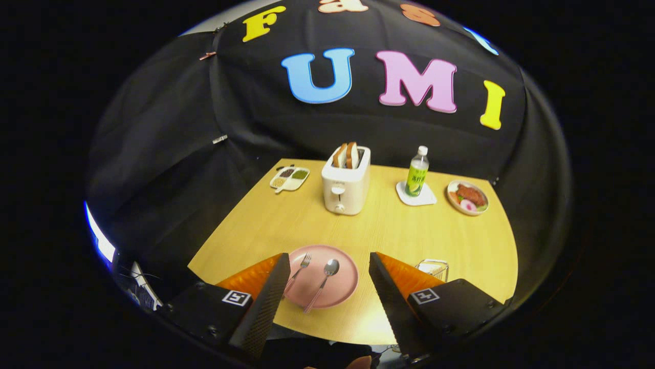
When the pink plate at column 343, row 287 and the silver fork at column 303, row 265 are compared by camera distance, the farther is the silver fork.
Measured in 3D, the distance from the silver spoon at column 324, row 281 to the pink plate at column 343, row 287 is 2.0in.
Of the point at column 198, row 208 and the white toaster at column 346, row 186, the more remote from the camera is the point at column 198, row 208.
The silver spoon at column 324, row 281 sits 14.0in from the camera.
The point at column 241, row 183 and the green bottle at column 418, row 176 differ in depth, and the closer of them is the green bottle at column 418, row 176.
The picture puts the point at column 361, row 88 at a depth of 22.1in.
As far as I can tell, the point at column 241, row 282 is 3.4in from the camera.
